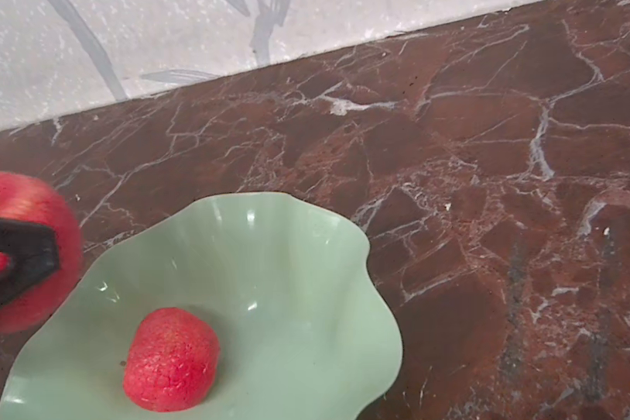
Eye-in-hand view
- Suppose two copies of the small round red apple-like fruit at <173, 347> slid sideways at the same speed in opposite directions. Which way, right or left, is the one that exits the photo first going?
= left
- To keep the small round red apple-like fruit at <173, 347> in the shot while discarding one half, right or left, which half goes?
= right
